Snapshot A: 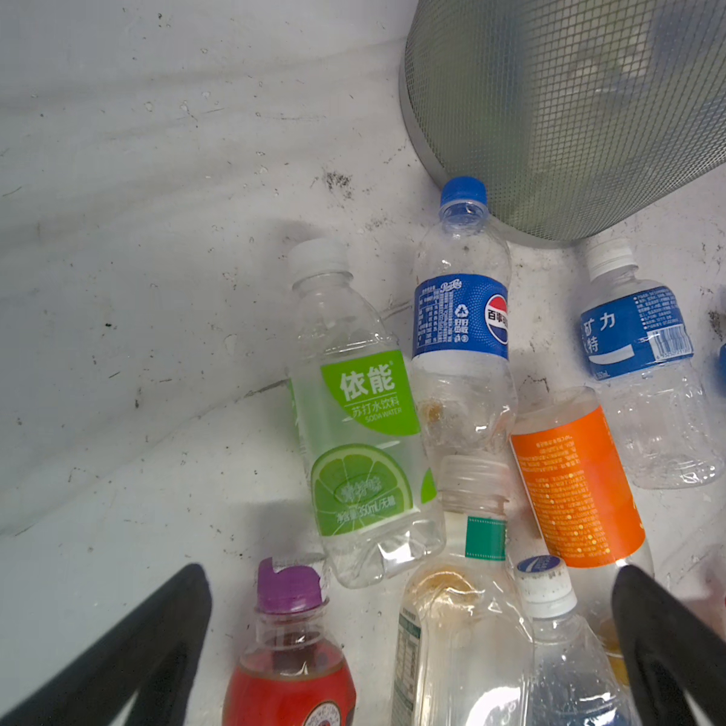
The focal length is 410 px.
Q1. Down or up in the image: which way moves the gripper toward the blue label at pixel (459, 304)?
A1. up

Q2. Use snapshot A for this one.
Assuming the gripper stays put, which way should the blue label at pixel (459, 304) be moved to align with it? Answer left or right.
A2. left

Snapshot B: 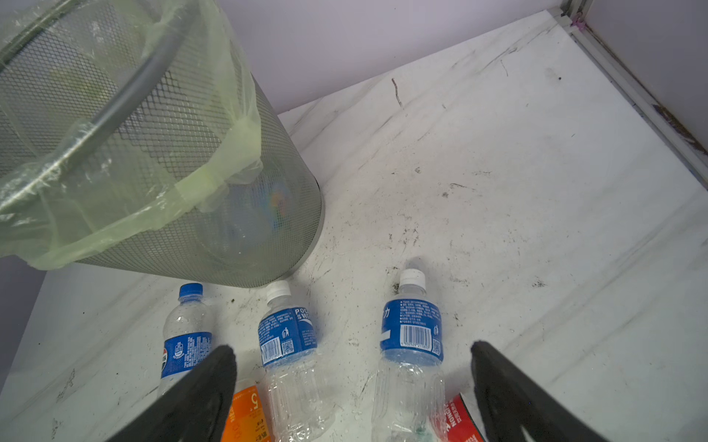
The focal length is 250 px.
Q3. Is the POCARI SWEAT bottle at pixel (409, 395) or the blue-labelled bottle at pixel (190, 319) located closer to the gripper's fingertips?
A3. the POCARI SWEAT bottle

